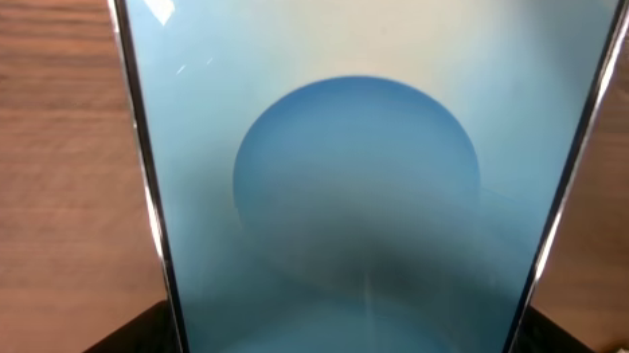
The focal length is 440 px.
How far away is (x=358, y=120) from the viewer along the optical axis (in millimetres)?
67

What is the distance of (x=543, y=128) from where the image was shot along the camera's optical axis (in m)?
0.07

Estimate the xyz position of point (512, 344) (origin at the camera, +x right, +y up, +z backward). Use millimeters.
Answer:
(40, -34, -85)

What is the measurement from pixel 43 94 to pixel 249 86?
67mm

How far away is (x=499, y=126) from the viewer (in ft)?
0.22

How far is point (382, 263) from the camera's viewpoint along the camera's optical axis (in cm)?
7.8

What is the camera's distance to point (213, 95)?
0.221 feet

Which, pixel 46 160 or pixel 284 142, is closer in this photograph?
pixel 284 142

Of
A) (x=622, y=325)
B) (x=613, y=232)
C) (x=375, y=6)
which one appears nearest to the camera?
(x=375, y=6)

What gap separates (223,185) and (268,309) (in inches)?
1.03

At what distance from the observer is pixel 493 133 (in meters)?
0.07

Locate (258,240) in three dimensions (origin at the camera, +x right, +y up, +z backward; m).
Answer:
(-0.010, -0.011, -0.077)

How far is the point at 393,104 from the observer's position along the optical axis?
2.60 inches

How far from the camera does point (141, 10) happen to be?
0.06 meters

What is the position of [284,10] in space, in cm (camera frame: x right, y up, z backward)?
(-0.4, 2.3, -6.1)

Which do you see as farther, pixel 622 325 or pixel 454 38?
pixel 622 325

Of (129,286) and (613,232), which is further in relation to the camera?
(129,286)

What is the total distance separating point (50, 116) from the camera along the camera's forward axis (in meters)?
0.11

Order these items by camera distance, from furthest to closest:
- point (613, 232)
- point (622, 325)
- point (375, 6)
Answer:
point (622, 325) → point (613, 232) → point (375, 6)

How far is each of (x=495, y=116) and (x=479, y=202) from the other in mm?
15

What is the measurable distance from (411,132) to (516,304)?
0.04 metres

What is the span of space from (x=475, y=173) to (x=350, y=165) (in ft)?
0.07

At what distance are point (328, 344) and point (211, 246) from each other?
3.1cm
